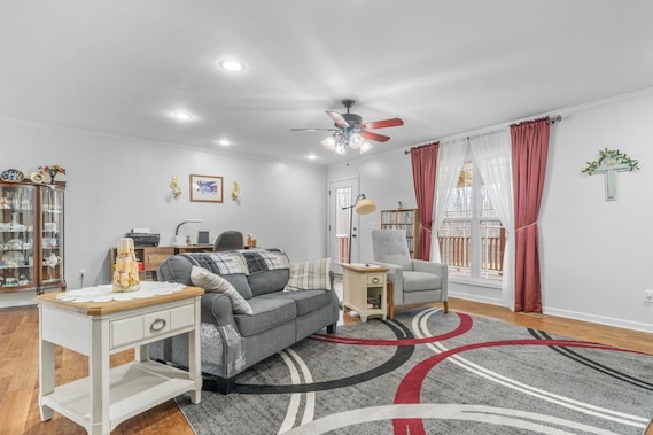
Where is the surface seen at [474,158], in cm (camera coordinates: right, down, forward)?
(213, -84, 490)

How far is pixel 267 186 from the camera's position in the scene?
6886mm

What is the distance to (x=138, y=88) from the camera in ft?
11.7

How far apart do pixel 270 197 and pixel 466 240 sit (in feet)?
12.3

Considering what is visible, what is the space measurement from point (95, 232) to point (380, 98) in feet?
14.6

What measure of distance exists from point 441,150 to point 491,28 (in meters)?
3.00

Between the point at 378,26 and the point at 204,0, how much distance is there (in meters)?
1.13

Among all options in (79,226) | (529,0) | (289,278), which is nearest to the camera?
(529,0)

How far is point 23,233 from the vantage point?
4.59 m

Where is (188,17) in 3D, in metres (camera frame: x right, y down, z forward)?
(-0.91, -1.32, 2.36)

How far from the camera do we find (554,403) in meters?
2.03

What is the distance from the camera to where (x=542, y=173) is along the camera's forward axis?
4.12 m

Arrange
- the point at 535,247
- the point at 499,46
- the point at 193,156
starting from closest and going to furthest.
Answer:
the point at 499,46 → the point at 535,247 → the point at 193,156

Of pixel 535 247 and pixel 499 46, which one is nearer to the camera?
pixel 499 46

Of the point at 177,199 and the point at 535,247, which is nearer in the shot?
the point at 535,247

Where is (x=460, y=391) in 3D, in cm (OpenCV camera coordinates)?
(87, 113, 219)

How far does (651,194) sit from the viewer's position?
134 inches

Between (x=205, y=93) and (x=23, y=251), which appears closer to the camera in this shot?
(x=205, y=93)

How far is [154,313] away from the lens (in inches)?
72.3

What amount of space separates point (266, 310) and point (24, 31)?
104 inches

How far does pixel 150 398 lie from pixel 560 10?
340 cm

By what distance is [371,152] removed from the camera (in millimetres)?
6382

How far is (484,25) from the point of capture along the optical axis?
7.87 ft
